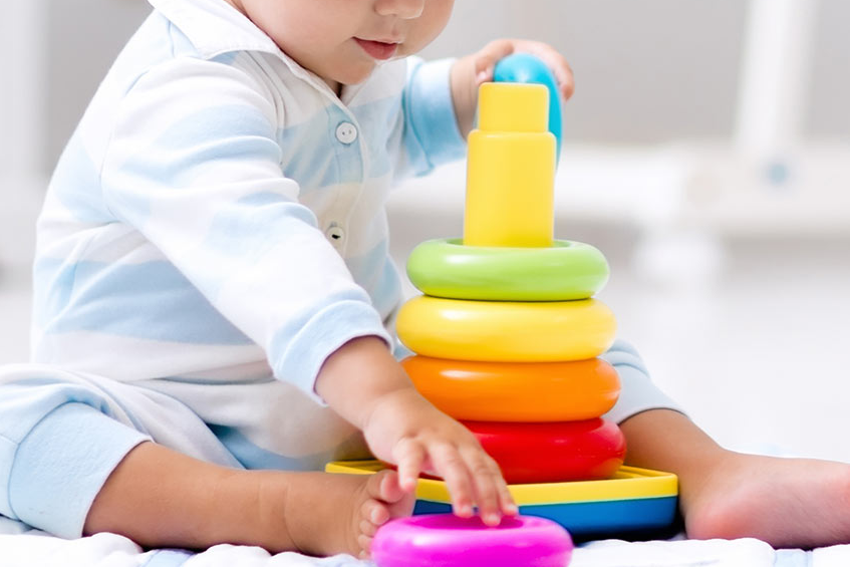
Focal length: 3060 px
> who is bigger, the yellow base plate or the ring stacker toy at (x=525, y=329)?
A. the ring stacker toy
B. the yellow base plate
A
